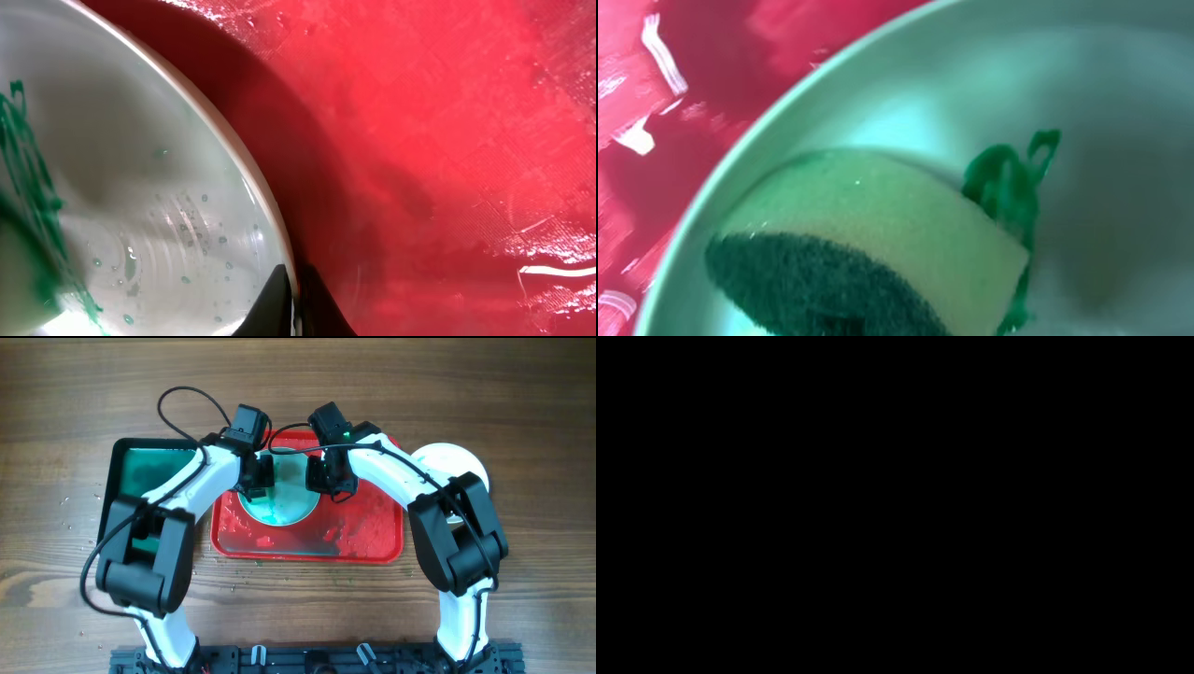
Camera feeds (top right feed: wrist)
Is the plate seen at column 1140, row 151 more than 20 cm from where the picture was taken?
no

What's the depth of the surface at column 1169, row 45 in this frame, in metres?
0.102

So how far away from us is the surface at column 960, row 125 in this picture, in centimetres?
9.8

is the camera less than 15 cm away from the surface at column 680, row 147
yes

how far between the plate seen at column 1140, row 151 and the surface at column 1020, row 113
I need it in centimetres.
3.0

